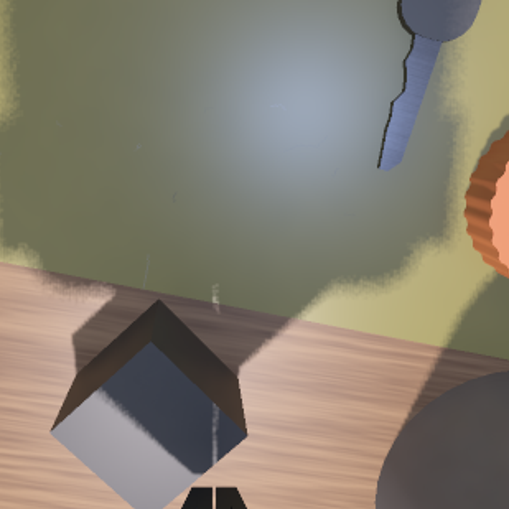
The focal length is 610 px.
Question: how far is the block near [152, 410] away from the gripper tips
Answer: 2.2 cm.

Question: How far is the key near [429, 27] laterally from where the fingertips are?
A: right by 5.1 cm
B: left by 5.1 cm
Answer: A

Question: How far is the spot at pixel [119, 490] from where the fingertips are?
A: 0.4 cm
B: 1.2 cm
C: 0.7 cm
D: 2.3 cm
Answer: D

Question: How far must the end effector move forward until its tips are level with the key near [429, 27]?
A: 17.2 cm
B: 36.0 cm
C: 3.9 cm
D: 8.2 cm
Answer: C

